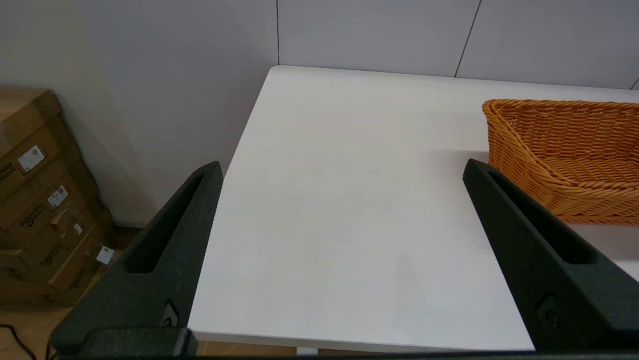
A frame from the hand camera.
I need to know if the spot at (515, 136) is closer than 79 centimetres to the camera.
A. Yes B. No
A
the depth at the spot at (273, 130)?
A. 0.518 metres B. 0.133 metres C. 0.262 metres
A
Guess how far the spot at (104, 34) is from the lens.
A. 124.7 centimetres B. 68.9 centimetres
B
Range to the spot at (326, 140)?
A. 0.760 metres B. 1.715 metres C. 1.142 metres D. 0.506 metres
D
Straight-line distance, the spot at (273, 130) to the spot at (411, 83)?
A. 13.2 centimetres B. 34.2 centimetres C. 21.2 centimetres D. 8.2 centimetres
B
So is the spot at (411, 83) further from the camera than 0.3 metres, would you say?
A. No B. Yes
B
